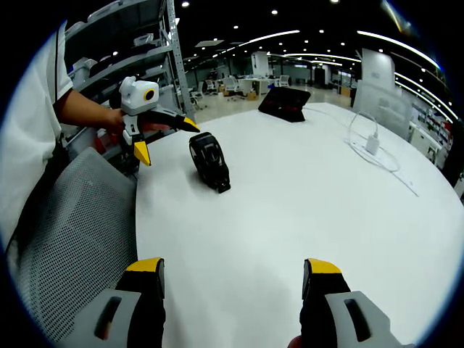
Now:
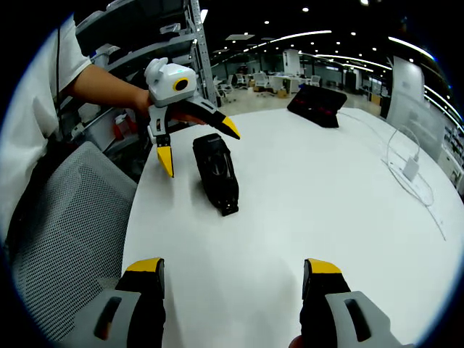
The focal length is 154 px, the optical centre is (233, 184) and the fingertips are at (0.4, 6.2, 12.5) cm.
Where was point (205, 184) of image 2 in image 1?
[201, 171]
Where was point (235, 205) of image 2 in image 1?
[228, 184]
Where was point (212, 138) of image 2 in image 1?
[203, 133]
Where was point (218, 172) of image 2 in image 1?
[214, 159]
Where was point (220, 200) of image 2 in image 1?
[215, 181]
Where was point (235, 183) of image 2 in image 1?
[226, 167]
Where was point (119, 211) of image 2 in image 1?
[123, 209]
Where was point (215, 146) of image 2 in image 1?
[209, 140]
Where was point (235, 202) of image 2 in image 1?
[227, 181]
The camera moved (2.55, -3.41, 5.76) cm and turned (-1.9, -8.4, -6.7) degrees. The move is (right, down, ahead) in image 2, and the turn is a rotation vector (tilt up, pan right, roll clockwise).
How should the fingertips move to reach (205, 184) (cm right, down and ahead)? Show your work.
Match in image 1: (201, 171)
Lens distortion: small
Without the rotation = (201, 171) rotated by (1.9, 8.4, 6.7) degrees = (226, 164)
Parallax in x = 226 - 205 = 21 px
Pixels from centre = 226 - 233 = -7 px
Depth = (focal length × move right - pixels from centre × move ahead) / parallax = (154 × 2.55 - (-7) × 5.76) / 21 = (392.7 - (-40.32)) / 21 = 433.02 / 21 = 20.6 cm
Right of the camera = (x - centre x) × depth / focal length = (205 - 233) × 20.6 / 154 = -3.7 cm
Down from the camera = (y - centre y) × depth / focal length = (184 - 184) × 20.6 / 154 = 0.0 cm
Offset = (right, down, depth) - fingertips = (-3.7, 0.0, 20.6) - (0.4, 6.2, 12.5) = (-4.1, -6.2, 8.1) cm
Between the fingers? no
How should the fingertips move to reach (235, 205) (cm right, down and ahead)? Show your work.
Match in image 1: (228, 184)
Lens distortion: small
Without the rotation = (228, 184) rotated by (1.9, 8.4, 6.7) degrees = (251, 180)
Parallax in y = 180 - 205 = -25 px
Pixels from centre = 180 - 184 = -4 px
Depth = (focal length × move down - pixels from centre × move ahead) / parallax = (154 × (-3.41) - (-4) × 5.76) / (-25) = (-525.14 - (-23.04)) / (-25) = -502.1 / (-25) = 20.1 cm
Right of the camera = (x - centre x) × depth / focal length = (235 - 233) × 20.1 / 154 = 0.3 cm
Down from the camera = (y - centre y) × depth / focal length = (205 - 184) × 20.1 / 154 = 2.7 cm
Offset = (right, down, depth) - fingertips = (0.3, 2.7, 20.1) - (0.4, 6.2, 12.5) = (-0.1, -3.5, 7.6) cm
Between the fingers? no
